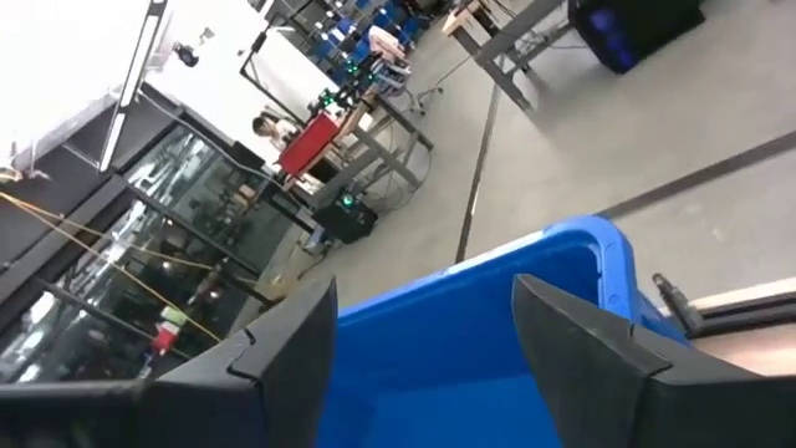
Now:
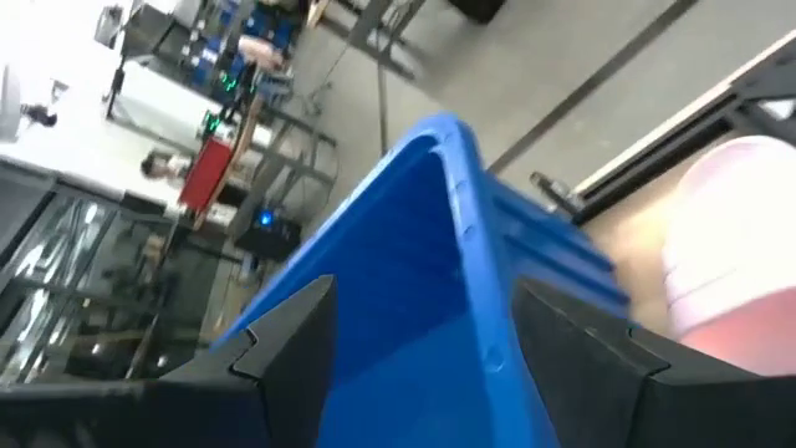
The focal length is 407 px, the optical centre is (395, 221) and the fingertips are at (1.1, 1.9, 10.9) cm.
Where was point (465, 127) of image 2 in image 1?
[628, 242]
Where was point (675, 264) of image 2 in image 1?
out of view
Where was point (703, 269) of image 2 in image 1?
out of view
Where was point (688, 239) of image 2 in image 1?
out of view
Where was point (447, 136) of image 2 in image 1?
[609, 244]
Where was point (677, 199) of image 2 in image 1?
out of view
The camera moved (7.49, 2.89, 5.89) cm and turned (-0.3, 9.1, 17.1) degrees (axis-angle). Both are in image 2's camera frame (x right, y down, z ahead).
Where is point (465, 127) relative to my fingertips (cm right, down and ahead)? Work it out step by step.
Match in image 1: (628, 242)
Lens distortion: small
Corrected for the turn = (628, 242) rotated by (0.3, -9.1, -17.1) degrees = (546, 183)
Parallax in x = 546 − 465 = 81 px
Pixels from centre = 546 − 395 = 151 px
Depth = (focal length × move right − pixels from centre × move ahead) ÷ parallax = (407 × 7.49 − 151 × 5.89) ÷ 81 = (3048.43 − 889.39) ÷ 81 = 2159.04 ÷ 81 = 26.7 cm
Right of the camera = (x − centre x) × depth ÷ focal length = (465 − 395) × 26.7 ÷ 407 = 4.6 cm
Down from the camera = (y − centre y) × depth ÷ focal length = (127 − 221) × 26.7 ÷ 407 = -6.2 cm
Offset = (right, down, depth) − fingertips = (4.6, -6.2, 26.7) − (1.1, 1.9, 10.9) = (3.5, -8.1, 15.8) cm
Between the fingers? no
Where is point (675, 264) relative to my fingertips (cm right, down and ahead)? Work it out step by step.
Match in image 1: out of view, so can't triangulate
Depth ≈ 26.2 cm
Right of the camera ≈ 18.3 cm
Down from the camera ≈ 2.8 cm
Offset = (right, down, depth) − fingertips = (18.3, 2.8, 26.2) − (1.1, 1.9, 10.9) = (17.2, 0.9, 15.3) cm
Between the fingers? no
